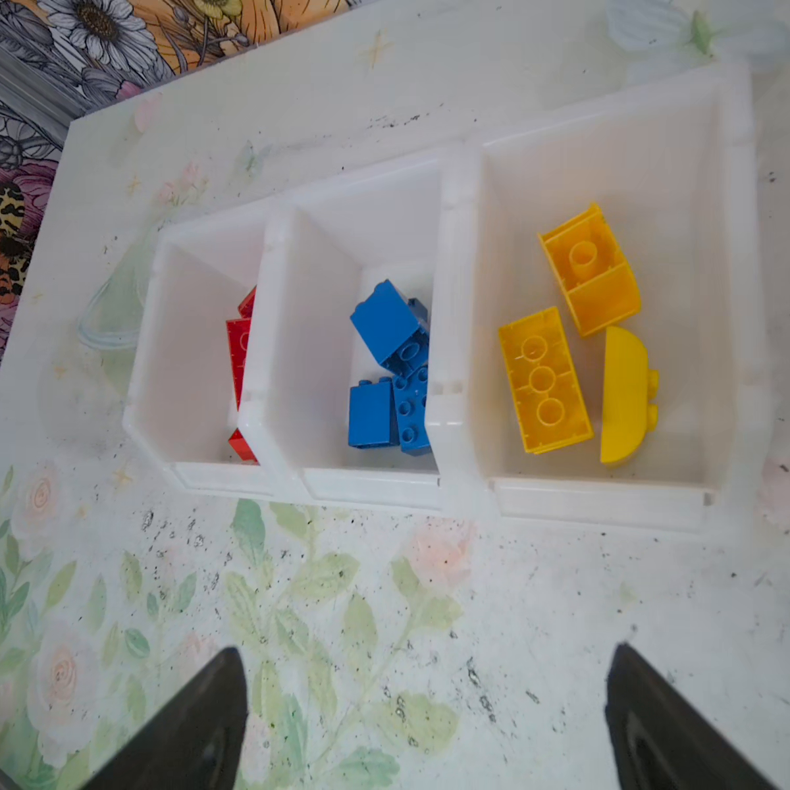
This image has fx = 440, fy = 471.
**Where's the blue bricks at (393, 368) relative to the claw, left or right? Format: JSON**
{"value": "left"}

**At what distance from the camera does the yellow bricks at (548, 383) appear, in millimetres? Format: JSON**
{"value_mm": 223}

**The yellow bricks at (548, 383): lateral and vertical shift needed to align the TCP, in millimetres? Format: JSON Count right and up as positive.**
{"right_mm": 60, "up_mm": 0}

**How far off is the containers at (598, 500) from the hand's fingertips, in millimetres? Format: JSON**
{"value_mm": 132}

